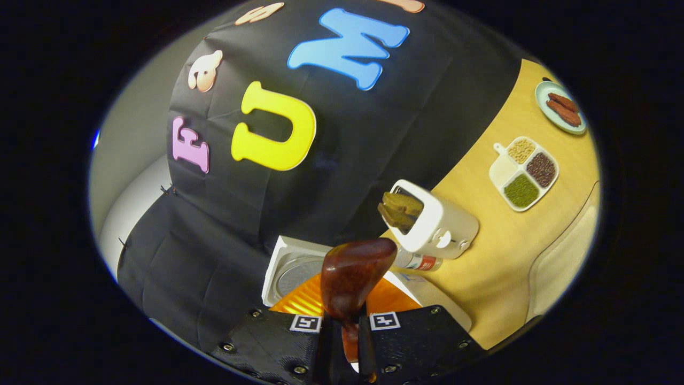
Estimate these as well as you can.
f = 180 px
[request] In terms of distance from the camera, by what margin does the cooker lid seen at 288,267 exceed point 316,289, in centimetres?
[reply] 18.6
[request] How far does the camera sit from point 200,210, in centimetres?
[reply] 68.1
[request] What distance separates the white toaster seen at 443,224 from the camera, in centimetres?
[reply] 26.5
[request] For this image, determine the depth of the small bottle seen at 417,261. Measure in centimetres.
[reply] 33.3
